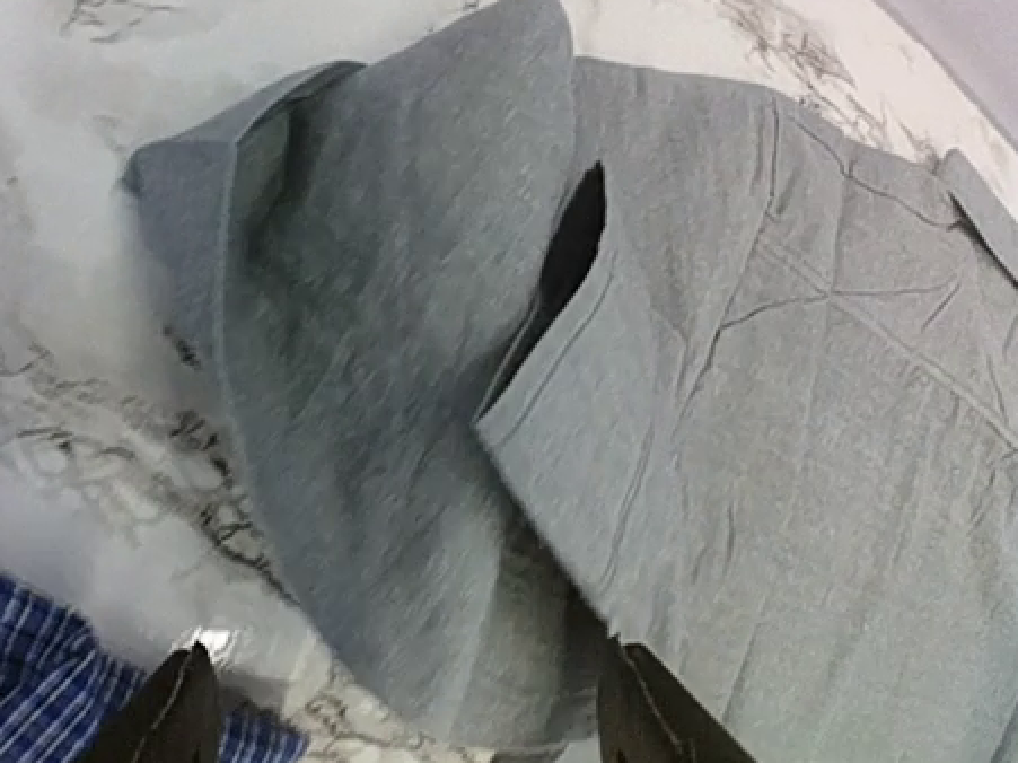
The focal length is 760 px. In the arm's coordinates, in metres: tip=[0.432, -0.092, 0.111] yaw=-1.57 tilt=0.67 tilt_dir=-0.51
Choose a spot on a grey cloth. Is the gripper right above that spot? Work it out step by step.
Grey cloth: at (786, 436)
Where the gripper would land: (308, 593)
Offset right in the image ≈ 0.190 m
Offset up in the image ≈ 0.021 m
Image right, in the arm's axes = (cos(yaw), sin(yaw)) = (cos(-1.57), sin(-1.57)) = (0.001, -1.000)
Image up, in the arm's axes = (-sin(yaw), cos(yaw)) = (1.000, 0.001)
Move = offset right × image right + offset up × image up = 0.190 × (0.001, -1.000) + 0.021 × (1.000, 0.001) = (0.021, -0.190) m
New position = tip + move = (0.432, -0.092) + (0.021, -0.190) = (0.453, -0.282) m
Distance to move = √(0.021² + (-0.190)²) = 0.191 m
Lined up (within 0.02 m)? 0.191 ≥ 0.02, so no
